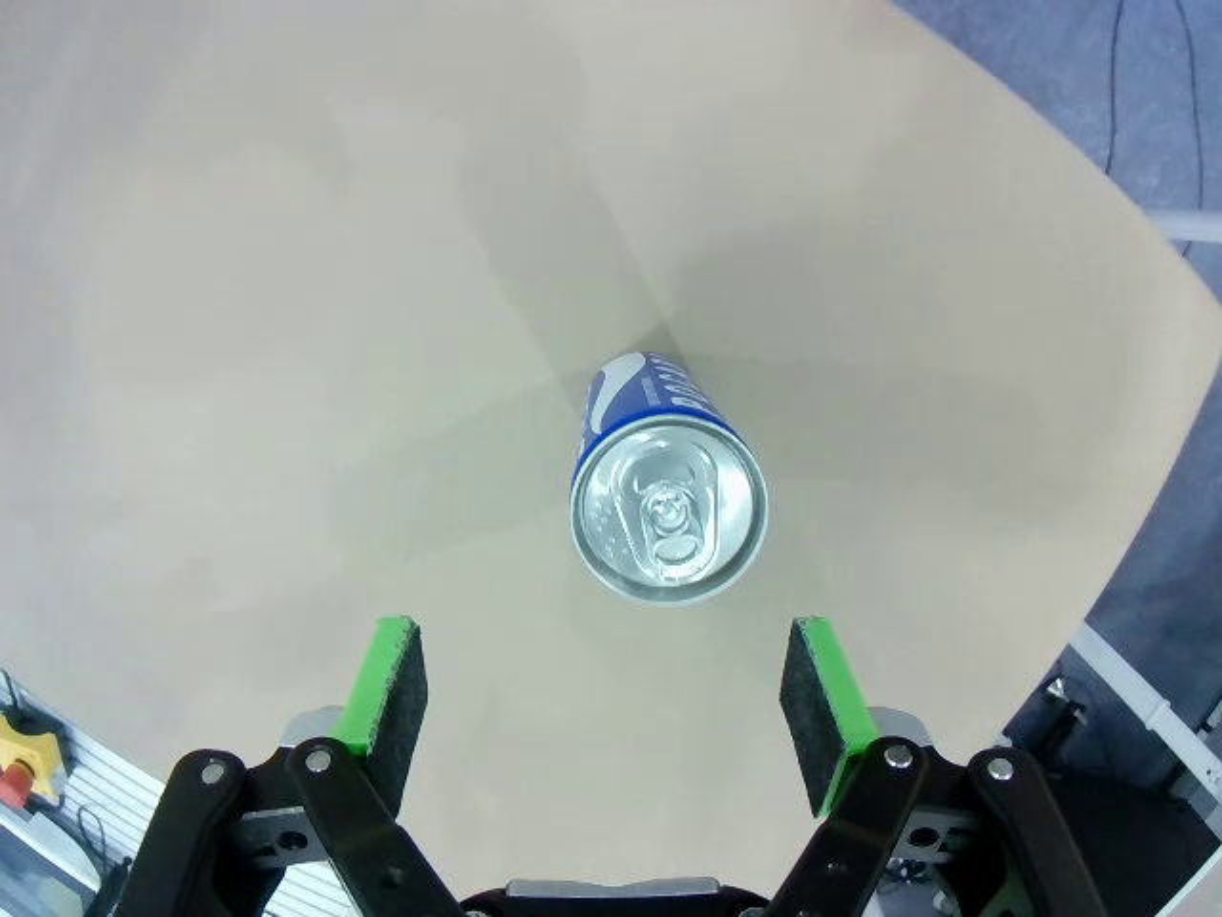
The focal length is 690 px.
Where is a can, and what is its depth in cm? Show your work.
Position in the image: (669, 497)
Opposite edges: (573, 477), (762, 477)
Span in pixels = 762 − 573 = 189 px
True span ≈ 5.1 cm
Depth = focal length × true span ÷ span in pixels = 690 × 5.1 ÷ 189 = 18.6 cm
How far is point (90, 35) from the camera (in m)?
0.248
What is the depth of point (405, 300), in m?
0.291
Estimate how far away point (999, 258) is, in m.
0.283
